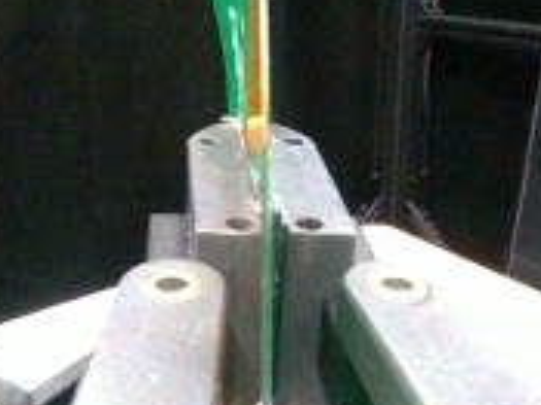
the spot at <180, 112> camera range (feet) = 4
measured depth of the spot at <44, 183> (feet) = 4
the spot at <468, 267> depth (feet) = 2
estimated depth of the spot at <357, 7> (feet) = 5
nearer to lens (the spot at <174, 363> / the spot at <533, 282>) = spot at <174, 363>
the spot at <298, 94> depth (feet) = 5
